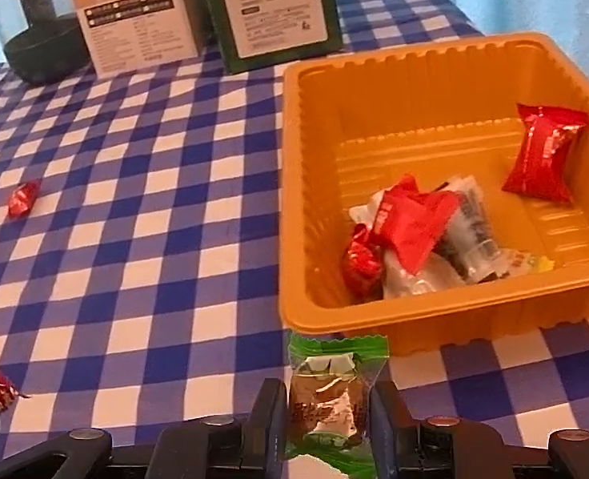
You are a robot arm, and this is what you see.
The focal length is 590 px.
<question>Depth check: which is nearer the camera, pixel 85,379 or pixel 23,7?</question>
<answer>Pixel 85,379.</answer>
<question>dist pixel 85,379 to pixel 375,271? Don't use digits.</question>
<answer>Eighteen centimetres.</answer>
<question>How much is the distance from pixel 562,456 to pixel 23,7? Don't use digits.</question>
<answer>Seventy-nine centimetres.</answer>
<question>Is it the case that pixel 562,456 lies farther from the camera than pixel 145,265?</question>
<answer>No.</answer>
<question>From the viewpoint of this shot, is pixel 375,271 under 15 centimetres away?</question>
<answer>No.</answer>
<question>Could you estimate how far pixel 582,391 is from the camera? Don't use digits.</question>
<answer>Twenty-seven centimetres.</answer>
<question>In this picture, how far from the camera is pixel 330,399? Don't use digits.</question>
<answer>Thirteen centimetres.</answer>
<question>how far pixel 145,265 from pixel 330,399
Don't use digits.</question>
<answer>Thirty centimetres.</answer>
